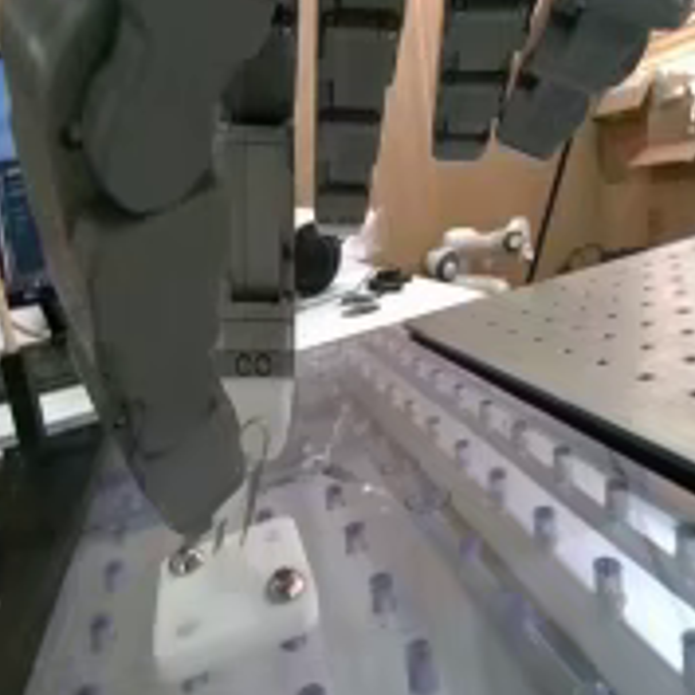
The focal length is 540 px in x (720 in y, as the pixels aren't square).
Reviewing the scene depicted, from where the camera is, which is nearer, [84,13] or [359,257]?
[84,13]

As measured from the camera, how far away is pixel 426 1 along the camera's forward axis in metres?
2.674

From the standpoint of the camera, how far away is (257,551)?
14.9cm

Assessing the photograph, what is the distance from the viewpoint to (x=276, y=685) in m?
0.119

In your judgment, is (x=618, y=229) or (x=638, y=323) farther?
(x=618, y=229)

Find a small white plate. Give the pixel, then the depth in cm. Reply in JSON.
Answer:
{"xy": [225, 638], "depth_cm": 12.6}

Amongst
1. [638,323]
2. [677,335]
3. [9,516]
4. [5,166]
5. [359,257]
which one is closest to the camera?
[9,516]

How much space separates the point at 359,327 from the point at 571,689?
603mm

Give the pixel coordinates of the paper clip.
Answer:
[257,473]

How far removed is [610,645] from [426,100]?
2.803m

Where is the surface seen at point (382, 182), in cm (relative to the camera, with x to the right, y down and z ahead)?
(17.4, -61.6, 266.4)

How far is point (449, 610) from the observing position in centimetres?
13.1

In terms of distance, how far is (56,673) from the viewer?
0.134 m

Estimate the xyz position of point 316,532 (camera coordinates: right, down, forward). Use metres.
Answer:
(-0.010, 0.044, 0.171)

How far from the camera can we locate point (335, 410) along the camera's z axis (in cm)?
26.0

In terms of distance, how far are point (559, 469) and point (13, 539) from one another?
187 mm

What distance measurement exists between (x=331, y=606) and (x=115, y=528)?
0.098 m

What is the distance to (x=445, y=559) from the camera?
0.487ft

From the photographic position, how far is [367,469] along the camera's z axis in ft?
0.664
